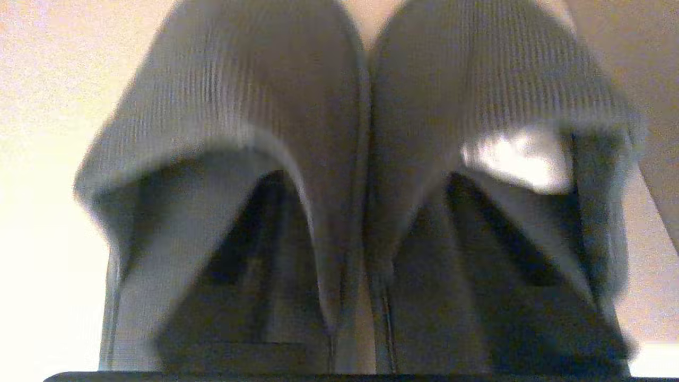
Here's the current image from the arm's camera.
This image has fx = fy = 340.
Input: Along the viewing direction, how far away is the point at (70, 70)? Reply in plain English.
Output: Along the camera's viewing axis, the point at (70, 70) is 0.170 m out.
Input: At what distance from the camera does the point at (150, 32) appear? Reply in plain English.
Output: The distance from the camera to the point at (150, 32) is 0.174 m.
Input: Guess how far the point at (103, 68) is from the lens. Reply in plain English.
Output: The estimated depth of the point at (103, 68) from the camera is 0.171 m.
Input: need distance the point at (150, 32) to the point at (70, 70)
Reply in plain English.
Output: The distance separating the point at (150, 32) and the point at (70, 70) is roughly 0.044 m.
